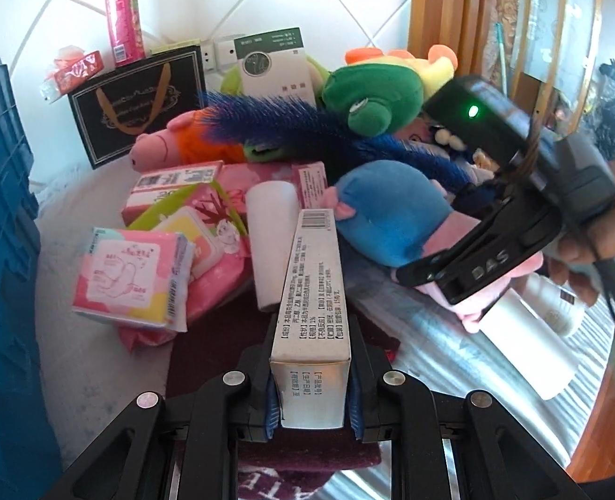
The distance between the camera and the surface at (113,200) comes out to 14.9 in.
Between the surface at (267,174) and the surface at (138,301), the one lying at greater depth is the surface at (267,174).
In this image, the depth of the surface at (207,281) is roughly 9.1 in.
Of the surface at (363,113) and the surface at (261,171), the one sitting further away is the surface at (261,171).
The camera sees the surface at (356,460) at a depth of 5.0 in.
